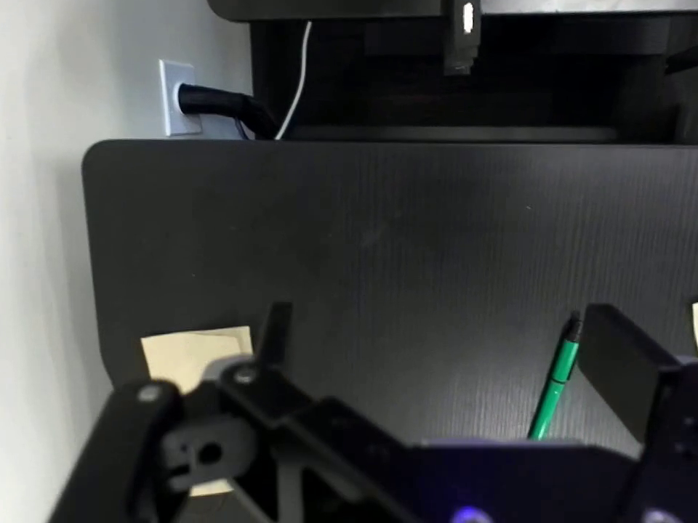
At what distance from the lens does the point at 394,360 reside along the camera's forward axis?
1.520ft

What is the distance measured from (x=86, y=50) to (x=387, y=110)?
73.3 centimetres

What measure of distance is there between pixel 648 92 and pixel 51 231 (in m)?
1.173

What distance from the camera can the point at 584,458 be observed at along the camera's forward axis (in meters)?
0.094

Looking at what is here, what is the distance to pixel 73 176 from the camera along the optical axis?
64.1cm

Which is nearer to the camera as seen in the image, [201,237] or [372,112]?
[201,237]

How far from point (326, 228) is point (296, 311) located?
0.079 meters

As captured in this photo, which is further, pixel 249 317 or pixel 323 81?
pixel 323 81

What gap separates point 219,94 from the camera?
3.096 ft

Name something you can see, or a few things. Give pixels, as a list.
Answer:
- pen (557, 378)

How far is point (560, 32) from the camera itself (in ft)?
3.782

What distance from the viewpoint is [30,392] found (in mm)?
571

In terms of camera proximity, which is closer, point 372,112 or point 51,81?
point 51,81

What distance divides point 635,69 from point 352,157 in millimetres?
1000

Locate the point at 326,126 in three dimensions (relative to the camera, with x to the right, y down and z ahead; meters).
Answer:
(-0.053, -0.316, 1.244)

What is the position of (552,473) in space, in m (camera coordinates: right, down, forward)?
(0.034, 0.035, 0.090)

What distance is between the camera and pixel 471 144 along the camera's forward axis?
0.409 meters

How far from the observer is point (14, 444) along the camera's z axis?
1.805ft
